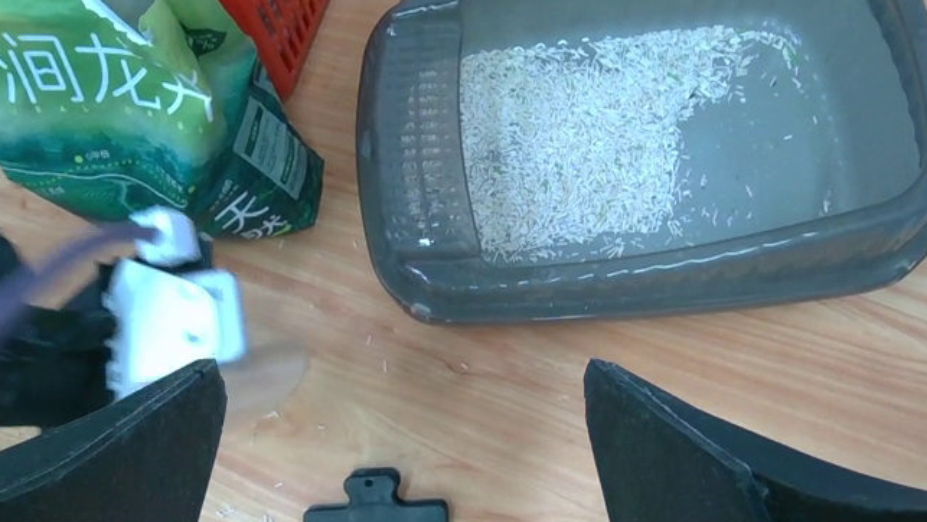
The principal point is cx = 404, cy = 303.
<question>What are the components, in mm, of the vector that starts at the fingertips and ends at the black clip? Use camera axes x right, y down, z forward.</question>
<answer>(-15, 128, 275)</answer>
